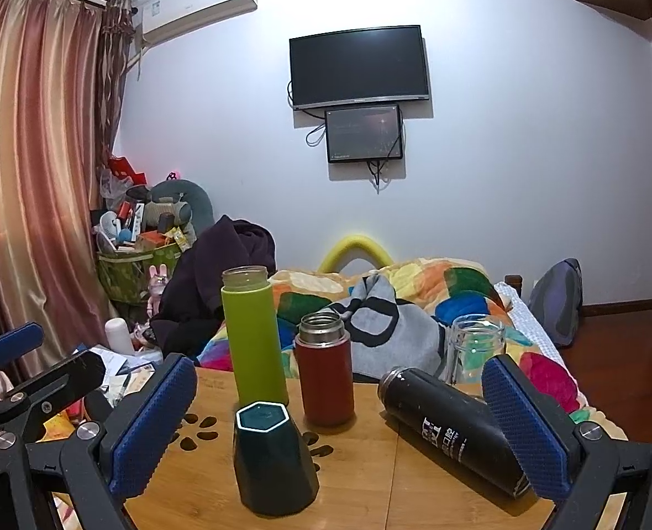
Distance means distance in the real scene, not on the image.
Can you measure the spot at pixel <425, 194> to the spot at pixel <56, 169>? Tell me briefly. Straight line: 7.0 ft.
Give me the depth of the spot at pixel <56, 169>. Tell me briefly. 4.8 ft.
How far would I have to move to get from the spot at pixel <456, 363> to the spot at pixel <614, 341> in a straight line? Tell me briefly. They're about 6.1 ft apart.
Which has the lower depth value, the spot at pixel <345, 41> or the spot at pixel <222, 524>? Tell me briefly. That would be the spot at pixel <222, 524>.
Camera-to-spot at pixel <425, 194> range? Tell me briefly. I'd estimate 5.8 ft.
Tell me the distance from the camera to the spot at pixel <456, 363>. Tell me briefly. I'd say 1.1 ft.
